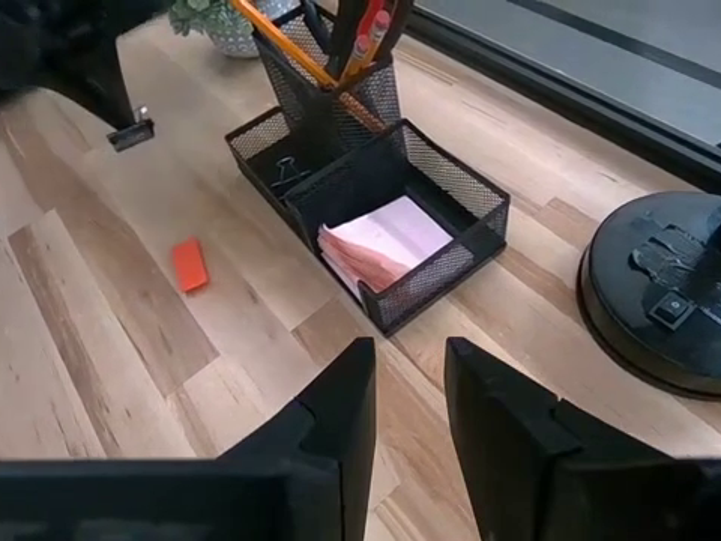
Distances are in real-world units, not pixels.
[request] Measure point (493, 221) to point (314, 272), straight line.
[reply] 13 centimeters
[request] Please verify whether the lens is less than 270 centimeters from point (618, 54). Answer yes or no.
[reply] Yes
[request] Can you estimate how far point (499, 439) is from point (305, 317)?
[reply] 26 centimeters
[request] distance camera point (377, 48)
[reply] 29 centimeters
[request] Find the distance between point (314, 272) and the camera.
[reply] 35 centimeters
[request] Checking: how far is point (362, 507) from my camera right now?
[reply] 8 centimeters
